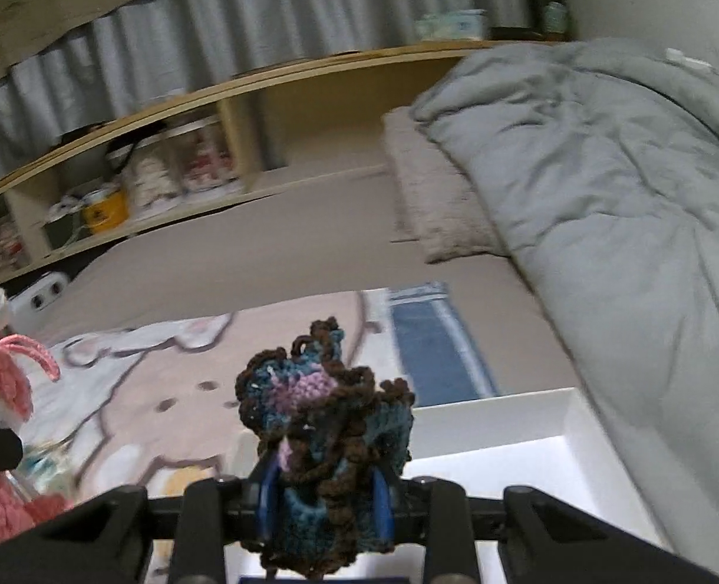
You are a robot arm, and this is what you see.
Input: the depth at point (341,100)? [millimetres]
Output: It's 1187 mm away.
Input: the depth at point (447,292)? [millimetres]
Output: It's 593 mm away.
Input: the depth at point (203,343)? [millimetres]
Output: It's 532 mm away.
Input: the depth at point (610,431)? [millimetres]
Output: It's 330 mm away.
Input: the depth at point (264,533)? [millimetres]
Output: It's 89 mm away.
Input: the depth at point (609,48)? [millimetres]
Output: It's 626 mm away.
